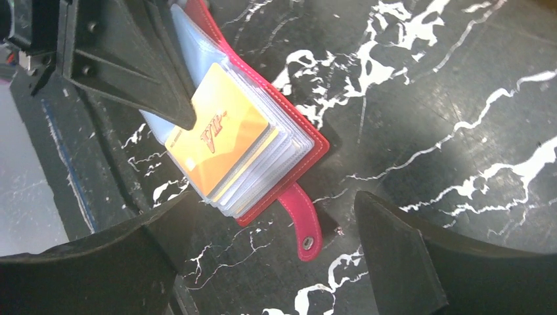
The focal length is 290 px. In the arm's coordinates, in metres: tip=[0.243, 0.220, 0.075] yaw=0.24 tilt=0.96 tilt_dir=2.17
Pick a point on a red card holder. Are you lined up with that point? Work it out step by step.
Red card holder: at (287, 191)
Going straight down, the gripper lands at: (314, 186)
Gap right in the picture ≈ -0.016 m
Gap up in the picture ≈ -0.003 m
Picture right, in the arm's axes = (cos(yaw), sin(yaw)) = (cos(0.24), sin(0.24)) = (0.971, 0.238)
Picture up, in the arm's axes = (-sin(yaw), cos(yaw)) = (-0.238, 0.971)
Move = gap right * picture right + gap up * picture up = -0.016 * (0.971, 0.238) + (-0.003) * (-0.238, 0.971) = (-0.015, -0.007) m
New position = tip + move = (0.243, 0.220) + (-0.015, -0.007) = (0.228, 0.213) m
Distance to move = sqrt((-0.015)^2 + (-0.007)^2) = 0.017 m
Lined up (within 0.02 m)? 0.017 < 0.02, so yes
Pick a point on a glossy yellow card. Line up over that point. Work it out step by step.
Glossy yellow card: at (207, 149)
Going straight down, the gripper lands at: (314, 186)
Gap right in the picture ≈ -0.065 m
Gap up in the picture ≈ 0.028 m
Picture right, in the arm's axes = (cos(yaw), sin(yaw)) = (cos(0.24), sin(0.24)) = (0.971, 0.238)
Picture up, in the arm's axes = (-sin(yaw), cos(yaw)) = (-0.238, 0.971)
Move = gap right * picture right + gap up * picture up = -0.065 * (0.971, 0.238) + 0.028 * (-0.238, 0.971) = (-0.070, 0.012) m
New position = tip + move = (0.243, 0.220) + (-0.070, 0.012) = (0.173, 0.232) m
Distance to move = sqrt((-0.070)^2 + 0.012^2) = 0.071 m
Lined up before the move (within 0.02 m)? 0.071 >= 0.02, so no
